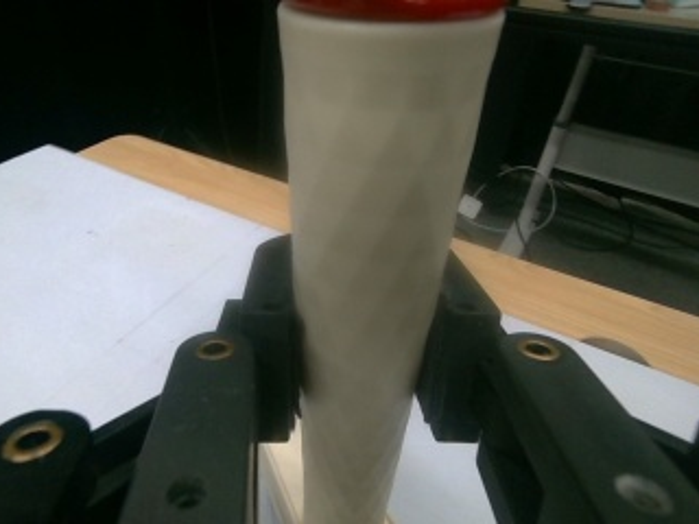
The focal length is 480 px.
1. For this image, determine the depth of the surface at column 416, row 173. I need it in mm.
approximately 60 mm
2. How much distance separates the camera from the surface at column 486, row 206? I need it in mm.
approximately 1678 mm
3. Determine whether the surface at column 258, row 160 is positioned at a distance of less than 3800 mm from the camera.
yes
